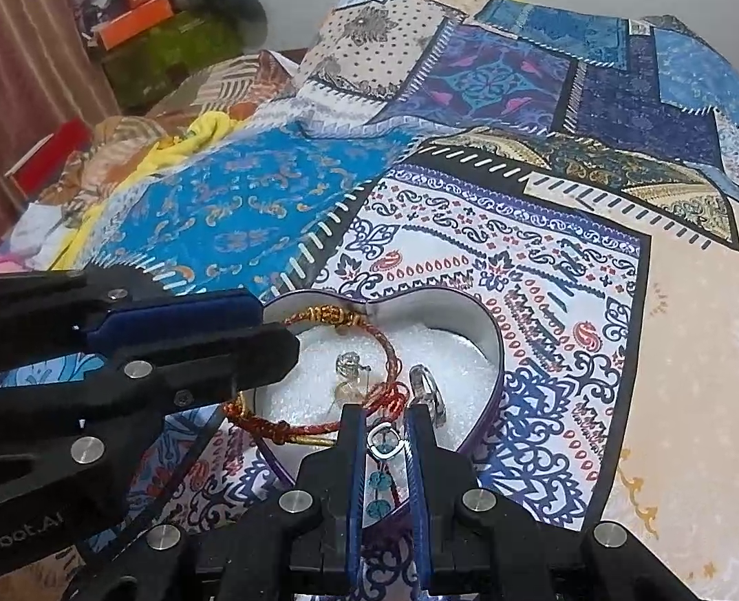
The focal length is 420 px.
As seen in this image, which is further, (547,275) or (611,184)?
(611,184)

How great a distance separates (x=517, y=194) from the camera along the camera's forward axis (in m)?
0.25

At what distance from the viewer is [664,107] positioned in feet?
1.40

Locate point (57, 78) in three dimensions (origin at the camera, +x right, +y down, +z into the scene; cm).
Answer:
(-130.9, -94.1, 124.2)

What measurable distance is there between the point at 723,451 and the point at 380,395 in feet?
0.52

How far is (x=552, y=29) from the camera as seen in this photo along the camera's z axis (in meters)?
0.56

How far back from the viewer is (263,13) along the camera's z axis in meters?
1.44

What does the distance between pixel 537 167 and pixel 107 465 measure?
0.933 ft

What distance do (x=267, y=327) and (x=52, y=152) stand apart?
4.207ft

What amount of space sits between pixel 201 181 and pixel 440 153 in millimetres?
186

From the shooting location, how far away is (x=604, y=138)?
38.1cm

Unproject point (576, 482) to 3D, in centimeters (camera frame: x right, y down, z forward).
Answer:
(7.9, 6.9, 13.8)

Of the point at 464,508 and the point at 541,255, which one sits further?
the point at 541,255

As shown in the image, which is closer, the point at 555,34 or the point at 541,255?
the point at 541,255

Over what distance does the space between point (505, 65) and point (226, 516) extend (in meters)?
0.57

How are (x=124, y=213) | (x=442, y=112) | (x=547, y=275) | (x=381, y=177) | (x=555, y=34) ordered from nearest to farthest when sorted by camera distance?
(x=547, y=275)
(x=381, y=177)
(x=124, y=213)
(x=442, y=112)
(x=555, y=34)

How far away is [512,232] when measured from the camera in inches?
9.10

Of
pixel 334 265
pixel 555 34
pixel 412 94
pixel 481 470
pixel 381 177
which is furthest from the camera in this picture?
pixel 555 34

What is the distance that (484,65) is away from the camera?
48.9 centimetres

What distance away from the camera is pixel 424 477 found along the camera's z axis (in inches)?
3.38

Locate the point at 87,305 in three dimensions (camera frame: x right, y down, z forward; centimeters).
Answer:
(-8.7, 0.1, 11.0)

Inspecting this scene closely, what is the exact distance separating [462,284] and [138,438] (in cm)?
16.9

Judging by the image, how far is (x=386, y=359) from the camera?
0.16 meters
